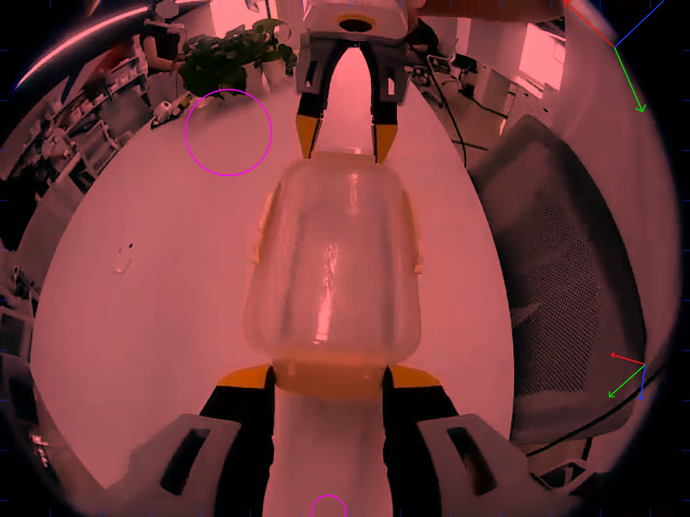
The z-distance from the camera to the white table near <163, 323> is 22.0 centimetres.
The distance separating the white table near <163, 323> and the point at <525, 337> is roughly 46.2 centimetres.
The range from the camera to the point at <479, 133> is 183.2 centimetres.
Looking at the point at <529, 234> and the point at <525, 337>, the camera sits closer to the point at <525, 337>.
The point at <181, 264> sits 26.2 centimetres from the camera.
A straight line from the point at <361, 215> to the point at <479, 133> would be 255.7 centimetres long.
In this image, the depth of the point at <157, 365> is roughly 19.3 centimetres.
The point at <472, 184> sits 34.2 centimetres from the camera.
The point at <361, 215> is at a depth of 21.8 centimetres.
